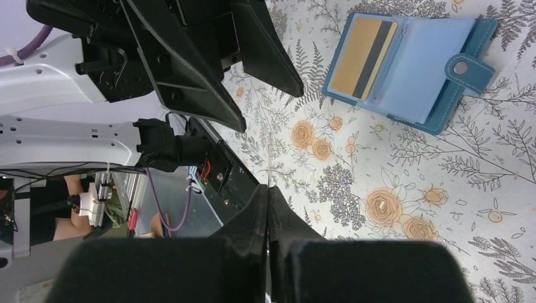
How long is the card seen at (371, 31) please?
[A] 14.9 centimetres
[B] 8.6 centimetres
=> B
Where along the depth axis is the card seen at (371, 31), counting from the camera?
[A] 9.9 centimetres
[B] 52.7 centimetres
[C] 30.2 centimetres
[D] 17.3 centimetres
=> C
